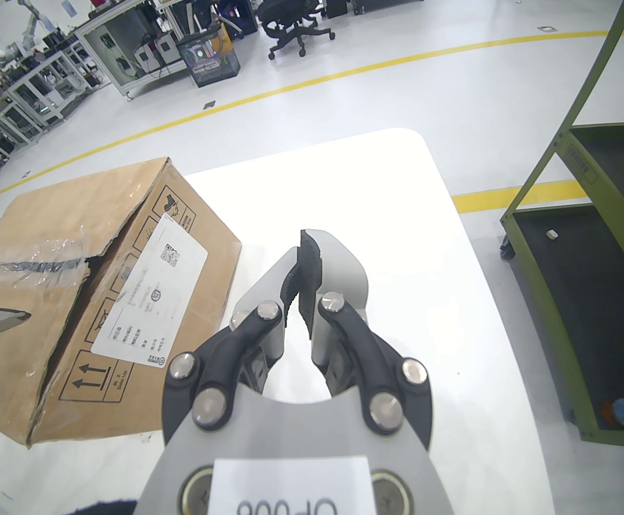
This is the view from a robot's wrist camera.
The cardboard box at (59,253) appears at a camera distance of 194 mm.
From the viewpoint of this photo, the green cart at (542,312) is 602 mm away.
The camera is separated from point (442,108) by 1317 mm.
